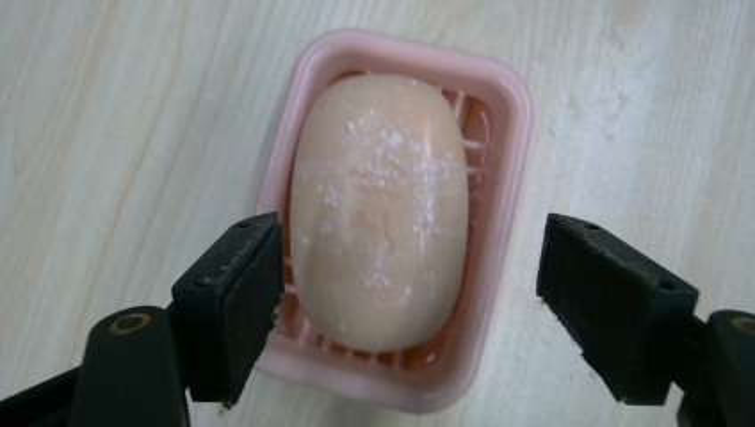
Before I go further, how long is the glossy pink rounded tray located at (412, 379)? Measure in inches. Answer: approx. 4.8 in
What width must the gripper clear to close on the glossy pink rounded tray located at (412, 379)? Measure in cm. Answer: approx. 8.4 cm
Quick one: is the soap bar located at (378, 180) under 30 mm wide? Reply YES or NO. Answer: NO
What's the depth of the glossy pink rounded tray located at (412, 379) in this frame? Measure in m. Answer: approx. 0.128 m
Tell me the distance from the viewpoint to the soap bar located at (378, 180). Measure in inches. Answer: approx. 4.6 in
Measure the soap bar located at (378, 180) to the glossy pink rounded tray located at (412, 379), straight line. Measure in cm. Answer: approx. 6.7 cm
